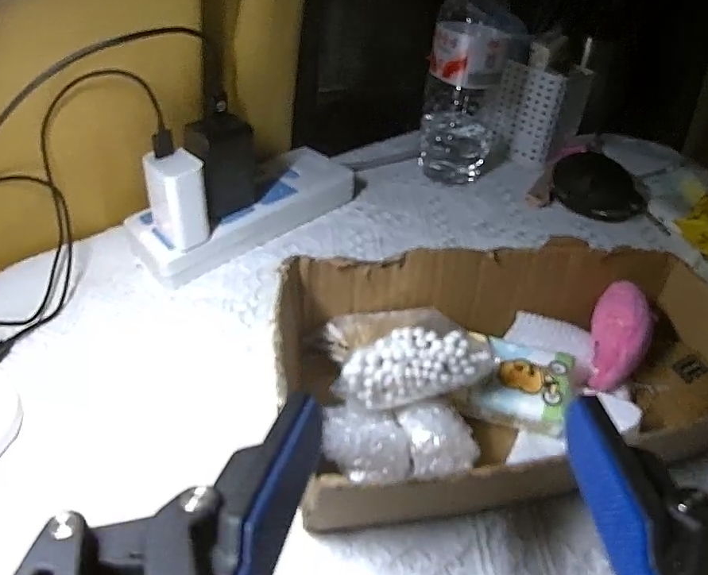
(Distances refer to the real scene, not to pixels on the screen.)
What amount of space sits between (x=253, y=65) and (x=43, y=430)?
282mm

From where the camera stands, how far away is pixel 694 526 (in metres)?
0.061

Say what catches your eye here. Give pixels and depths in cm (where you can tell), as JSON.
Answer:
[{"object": "water bottle", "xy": [466, 77]}, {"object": "pink plush", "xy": [620, 343], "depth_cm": 23.1}, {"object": "cartoon tissue pack", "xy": [525, 392], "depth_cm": 23.4}, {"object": "torn cardboard box", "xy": [395, 278], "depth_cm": 26.4}]

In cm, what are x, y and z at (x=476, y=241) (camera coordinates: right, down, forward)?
(10.0, -3.8, 39.1)

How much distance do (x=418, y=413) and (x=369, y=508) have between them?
0.166 ft

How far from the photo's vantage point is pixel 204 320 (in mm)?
304

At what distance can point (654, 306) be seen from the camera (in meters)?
0.301

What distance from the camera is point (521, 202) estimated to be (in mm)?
446

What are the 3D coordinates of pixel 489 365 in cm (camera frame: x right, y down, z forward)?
(6.2, 3.6, 21.7)

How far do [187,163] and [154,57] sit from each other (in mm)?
77

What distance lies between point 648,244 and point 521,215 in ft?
0.437

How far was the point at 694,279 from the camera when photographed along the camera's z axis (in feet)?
0.872

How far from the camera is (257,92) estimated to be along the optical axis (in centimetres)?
35.5

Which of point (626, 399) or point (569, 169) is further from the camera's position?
point (569, 169)

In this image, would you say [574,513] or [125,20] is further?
[125,20]

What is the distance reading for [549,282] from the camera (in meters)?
0.279

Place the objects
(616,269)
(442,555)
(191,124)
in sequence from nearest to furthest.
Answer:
(442,555)
(616,269)
(191,124)

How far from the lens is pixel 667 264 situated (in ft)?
0.930
